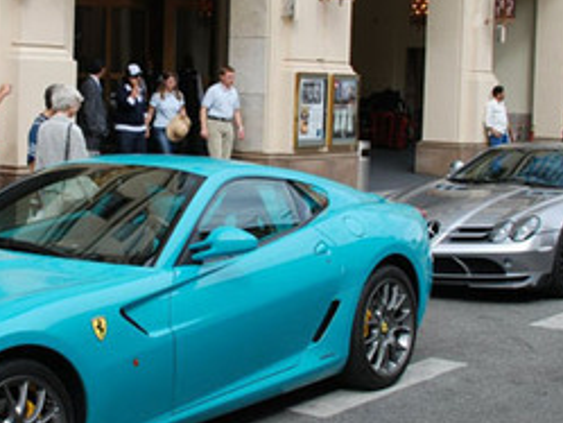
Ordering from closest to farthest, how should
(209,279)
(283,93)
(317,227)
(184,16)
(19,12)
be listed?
1. (209,279)
2. (317,227)
3. (19,12)
4. (283,93)
5. (184,16)

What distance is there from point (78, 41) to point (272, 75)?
7.25 m

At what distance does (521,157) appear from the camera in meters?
11.9

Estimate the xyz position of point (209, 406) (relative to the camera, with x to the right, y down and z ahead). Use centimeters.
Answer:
(-35, 93, 543)

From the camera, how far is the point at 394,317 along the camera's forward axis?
6.92 m

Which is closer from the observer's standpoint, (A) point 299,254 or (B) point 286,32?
(A) point 299,254

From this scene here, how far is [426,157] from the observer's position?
2239cm

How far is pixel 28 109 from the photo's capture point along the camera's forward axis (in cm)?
1231

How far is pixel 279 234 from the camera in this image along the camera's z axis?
6.11 meters

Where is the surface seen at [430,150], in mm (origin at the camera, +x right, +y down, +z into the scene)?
(2908, -1208, 22345)

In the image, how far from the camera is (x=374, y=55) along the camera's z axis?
3235 cm

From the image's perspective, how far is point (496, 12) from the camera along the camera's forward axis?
74.5ft

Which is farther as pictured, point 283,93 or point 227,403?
point 283,93

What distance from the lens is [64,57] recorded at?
42.0 ft

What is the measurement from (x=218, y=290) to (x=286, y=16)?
11809 mm

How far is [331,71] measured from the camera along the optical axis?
57.8ft

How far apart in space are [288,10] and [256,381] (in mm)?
11628

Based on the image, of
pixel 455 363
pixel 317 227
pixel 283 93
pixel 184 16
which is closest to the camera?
pixel 317 227

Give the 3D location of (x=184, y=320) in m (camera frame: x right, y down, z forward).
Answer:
(-0.45, 0.50, 5.20)

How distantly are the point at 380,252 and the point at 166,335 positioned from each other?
1992mm

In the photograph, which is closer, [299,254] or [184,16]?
[299,254]

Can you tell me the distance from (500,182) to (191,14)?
50.5ft

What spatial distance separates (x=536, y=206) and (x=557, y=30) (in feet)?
55.6
